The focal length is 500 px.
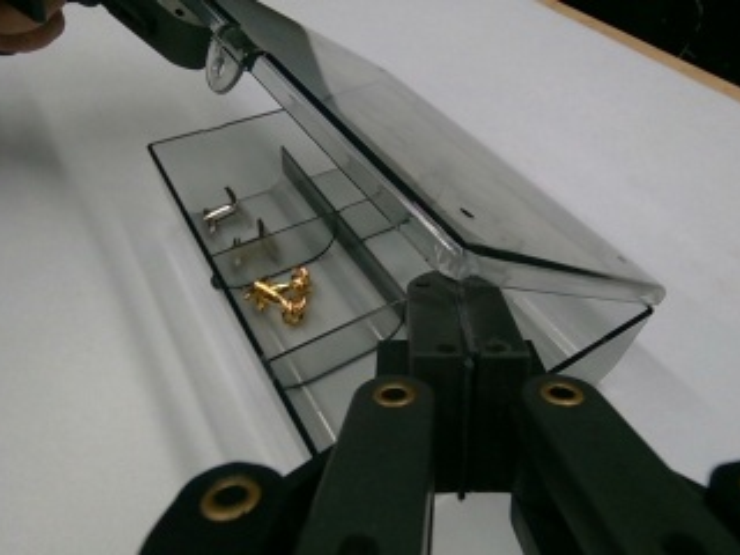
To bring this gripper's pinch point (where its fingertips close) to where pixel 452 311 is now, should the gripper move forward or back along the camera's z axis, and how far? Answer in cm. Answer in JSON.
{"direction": "back", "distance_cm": 2.0}

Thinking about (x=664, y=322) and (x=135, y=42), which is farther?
(x=135, y=42)

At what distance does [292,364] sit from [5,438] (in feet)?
0.34

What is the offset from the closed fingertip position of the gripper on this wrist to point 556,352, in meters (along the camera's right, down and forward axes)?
(0.060, 0.022, 0.090)

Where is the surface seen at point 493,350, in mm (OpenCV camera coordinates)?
(20, 11, 78)

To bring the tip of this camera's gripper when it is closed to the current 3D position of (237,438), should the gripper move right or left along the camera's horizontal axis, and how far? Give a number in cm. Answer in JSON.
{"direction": "left", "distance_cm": 6.4}

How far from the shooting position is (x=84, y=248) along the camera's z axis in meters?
0.25

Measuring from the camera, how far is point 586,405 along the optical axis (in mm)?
67

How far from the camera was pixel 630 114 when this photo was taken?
336mm

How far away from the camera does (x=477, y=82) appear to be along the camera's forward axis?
1.189ft

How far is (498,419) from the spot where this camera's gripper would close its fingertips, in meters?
0.04

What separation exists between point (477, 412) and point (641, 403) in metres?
0.15

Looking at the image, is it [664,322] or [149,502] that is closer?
[149,502]

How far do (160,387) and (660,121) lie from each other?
344 millimetres

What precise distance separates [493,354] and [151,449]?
0.15 meters

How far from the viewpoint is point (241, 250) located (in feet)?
0.72

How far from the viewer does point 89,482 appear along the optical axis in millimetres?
172

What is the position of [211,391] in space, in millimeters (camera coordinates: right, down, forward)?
(-60, 43, 195)

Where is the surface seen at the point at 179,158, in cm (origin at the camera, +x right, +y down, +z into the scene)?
(-8.6, -5.4, 23.4)

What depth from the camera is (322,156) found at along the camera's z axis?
277mm

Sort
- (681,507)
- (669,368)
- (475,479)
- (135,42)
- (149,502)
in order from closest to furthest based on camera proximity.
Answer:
(681,507) → (475,479) → (149,502) → (669,368) → (135,42)

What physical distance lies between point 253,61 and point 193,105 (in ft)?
0.62

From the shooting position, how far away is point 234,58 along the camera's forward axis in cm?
17.6

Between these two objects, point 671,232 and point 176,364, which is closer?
point 176,364

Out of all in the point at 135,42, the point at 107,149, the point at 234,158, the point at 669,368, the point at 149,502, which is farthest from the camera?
the point at 135,42

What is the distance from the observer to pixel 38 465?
177 mm

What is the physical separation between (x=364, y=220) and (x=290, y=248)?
3.8cm
